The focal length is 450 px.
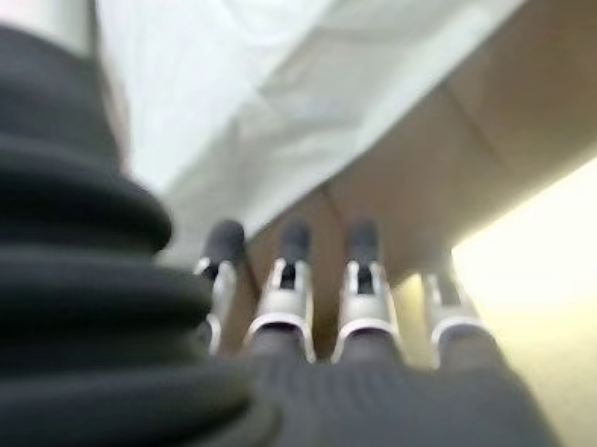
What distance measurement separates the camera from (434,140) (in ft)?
1.682

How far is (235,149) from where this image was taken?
1.825 ft

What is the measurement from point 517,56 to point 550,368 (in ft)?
1.255

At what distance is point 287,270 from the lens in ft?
0.530

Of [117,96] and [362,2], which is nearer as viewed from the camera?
[362,2]

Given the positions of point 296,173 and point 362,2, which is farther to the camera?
point 296,173

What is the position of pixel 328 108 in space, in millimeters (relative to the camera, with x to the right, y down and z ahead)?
(35, -136, 521)

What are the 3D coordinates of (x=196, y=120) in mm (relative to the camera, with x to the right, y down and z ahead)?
(-118, -121, 521)

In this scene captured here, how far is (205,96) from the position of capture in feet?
1.667

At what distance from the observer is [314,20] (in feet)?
1.441

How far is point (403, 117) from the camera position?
1.759ft

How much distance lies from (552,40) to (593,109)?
0.080 metres

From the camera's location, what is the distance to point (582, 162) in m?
0.444

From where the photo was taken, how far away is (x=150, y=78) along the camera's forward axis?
0.587m

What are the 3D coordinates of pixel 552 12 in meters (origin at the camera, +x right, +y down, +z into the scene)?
(0.249, -0.207, 0.429)

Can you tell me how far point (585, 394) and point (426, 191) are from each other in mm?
311

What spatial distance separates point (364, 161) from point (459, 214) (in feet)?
0.453

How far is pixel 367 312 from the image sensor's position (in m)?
0.139

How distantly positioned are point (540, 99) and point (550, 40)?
58mm

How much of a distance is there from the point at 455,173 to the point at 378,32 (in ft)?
0.571
